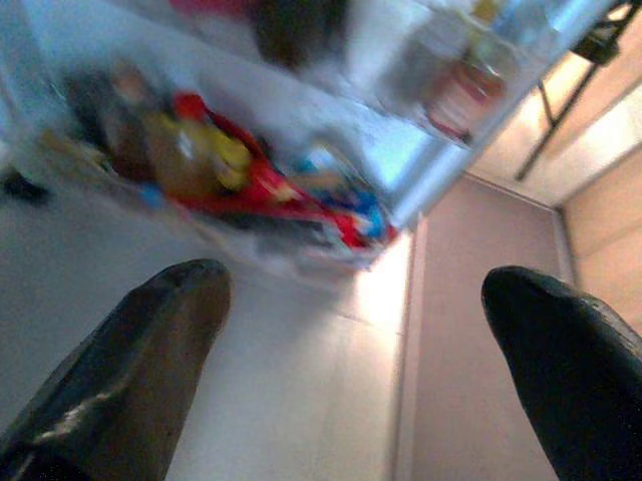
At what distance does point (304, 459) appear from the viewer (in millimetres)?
667

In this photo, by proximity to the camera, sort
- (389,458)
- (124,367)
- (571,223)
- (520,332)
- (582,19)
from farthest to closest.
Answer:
(571,223)
(389,458)
(582,19)
(520,332)
(124,367)

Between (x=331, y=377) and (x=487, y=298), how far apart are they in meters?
0.693

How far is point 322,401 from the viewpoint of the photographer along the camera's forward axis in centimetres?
72.1

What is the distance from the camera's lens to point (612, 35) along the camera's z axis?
3.099 ft

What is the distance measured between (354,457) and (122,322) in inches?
28.98

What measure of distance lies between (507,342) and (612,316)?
0.080 feet

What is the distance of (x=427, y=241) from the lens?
0.941 m

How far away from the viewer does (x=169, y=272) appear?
0.269ft

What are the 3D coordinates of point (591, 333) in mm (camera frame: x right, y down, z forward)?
(45, 16, 68)

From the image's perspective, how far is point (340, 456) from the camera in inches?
27.15

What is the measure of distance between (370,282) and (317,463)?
354 millimetres

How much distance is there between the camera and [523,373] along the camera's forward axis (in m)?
0.084

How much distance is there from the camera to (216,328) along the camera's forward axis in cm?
9.7

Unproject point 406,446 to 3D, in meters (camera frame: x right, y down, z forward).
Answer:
(0.155, 0.383, 0.734)

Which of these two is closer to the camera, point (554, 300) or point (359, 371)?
point (554, 300)

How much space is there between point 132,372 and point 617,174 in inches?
50.03

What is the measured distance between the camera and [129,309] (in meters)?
0.069

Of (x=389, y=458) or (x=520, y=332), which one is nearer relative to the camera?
(x=520, y=332)

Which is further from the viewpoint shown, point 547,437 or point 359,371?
point 359,371

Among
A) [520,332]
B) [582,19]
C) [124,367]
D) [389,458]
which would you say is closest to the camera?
[124,367]

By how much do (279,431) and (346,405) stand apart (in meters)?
0.131

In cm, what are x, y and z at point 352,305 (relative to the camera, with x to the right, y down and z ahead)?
(6.3, 14.1, 82.4)
